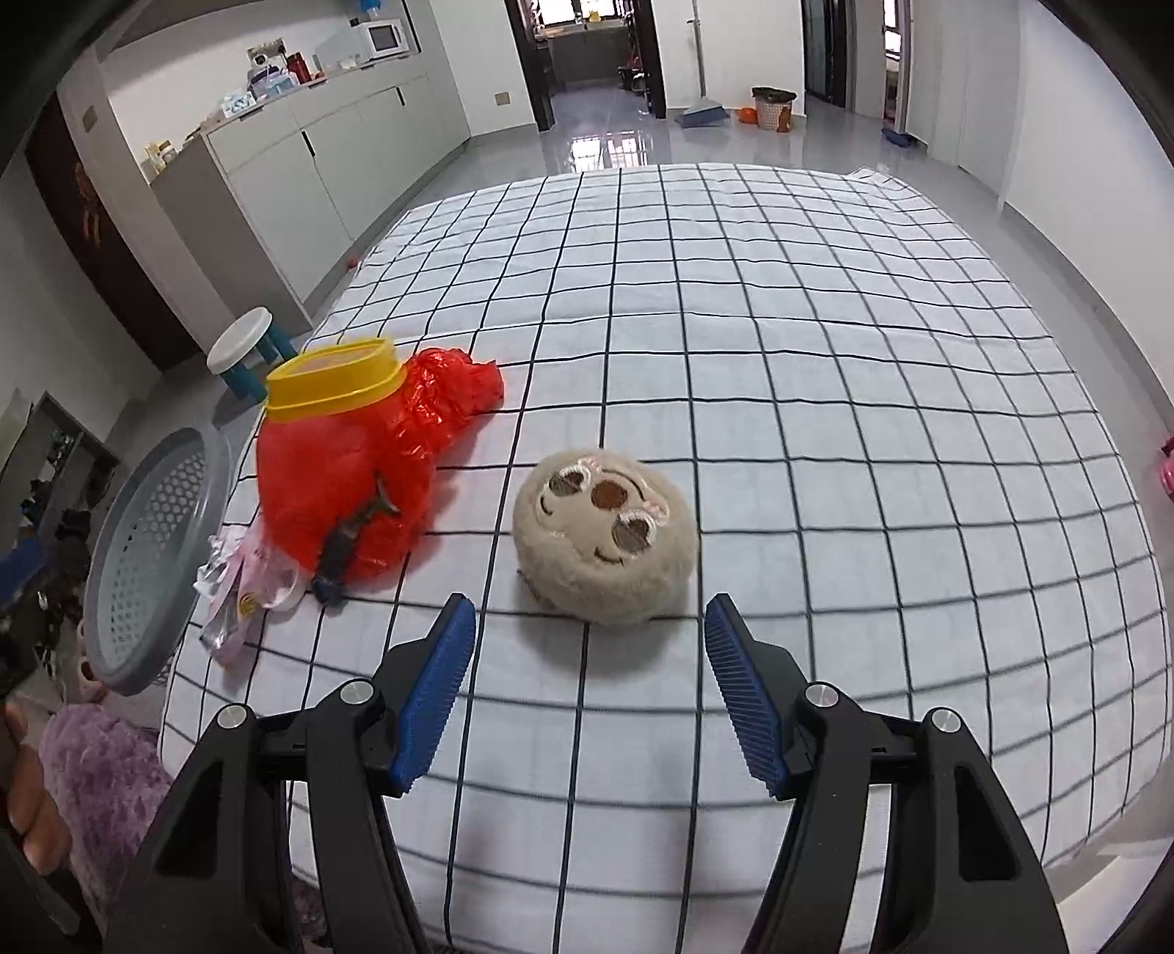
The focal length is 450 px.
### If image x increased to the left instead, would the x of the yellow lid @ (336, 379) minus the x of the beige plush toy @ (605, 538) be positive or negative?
positive

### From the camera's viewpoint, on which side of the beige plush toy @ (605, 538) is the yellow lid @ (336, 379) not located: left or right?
right

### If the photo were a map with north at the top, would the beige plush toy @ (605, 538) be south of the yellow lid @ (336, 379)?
yes

